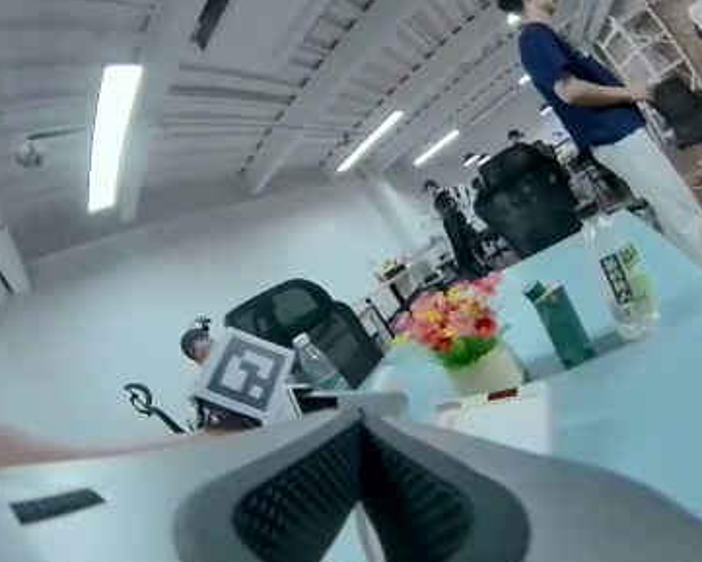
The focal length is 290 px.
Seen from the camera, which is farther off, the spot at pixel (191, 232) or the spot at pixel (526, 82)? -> The spot at pixel (526, 82)
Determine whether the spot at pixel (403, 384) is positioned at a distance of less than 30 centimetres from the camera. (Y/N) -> N
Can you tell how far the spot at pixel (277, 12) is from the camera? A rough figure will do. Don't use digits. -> One hundred thirty-nine centimetres
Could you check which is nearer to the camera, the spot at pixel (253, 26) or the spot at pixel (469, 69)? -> The spot at pixel (253, 26)
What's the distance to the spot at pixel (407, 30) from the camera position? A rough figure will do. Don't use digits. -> Two hundred fifty-one centimetres
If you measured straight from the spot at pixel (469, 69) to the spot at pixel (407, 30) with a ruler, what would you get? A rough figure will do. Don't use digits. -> One hundred seventy-nine centimetres
